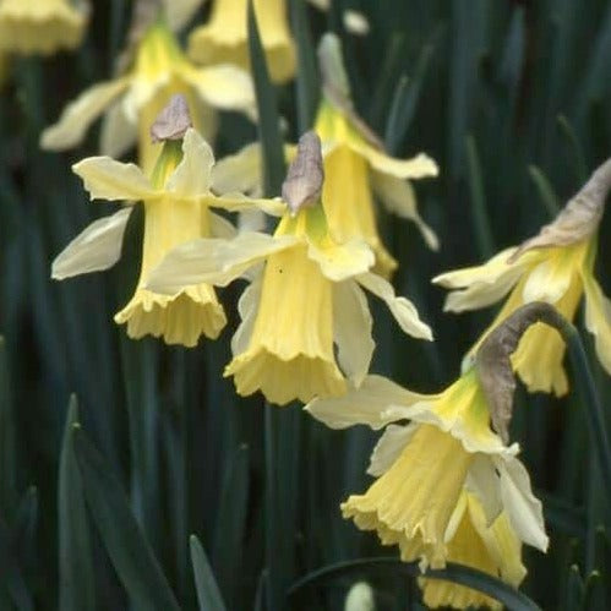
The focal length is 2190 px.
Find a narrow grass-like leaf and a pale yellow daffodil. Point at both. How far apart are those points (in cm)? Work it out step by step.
Narrow grass-like leaf: pixel (232, 522), depth ≈ 58.2 cm
Pale yellow daffodil: pixel (294, 303), depth ≈ 50.7 cm
Offset across the image ≈ 6.0 cm
Depth offset = 58.2 - 50.7 = 7.5 cm
Distance = √(offset across the image² + depth offset²) = √(6.0² + 7.5²) = 9.6 cm
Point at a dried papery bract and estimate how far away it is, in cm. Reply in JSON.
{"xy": [502, 364], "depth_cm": 50.3}
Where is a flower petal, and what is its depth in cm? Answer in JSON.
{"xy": [213, 261], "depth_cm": 50.2}
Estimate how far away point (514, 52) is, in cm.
75.2
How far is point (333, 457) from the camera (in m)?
0.63
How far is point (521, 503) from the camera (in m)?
0.50
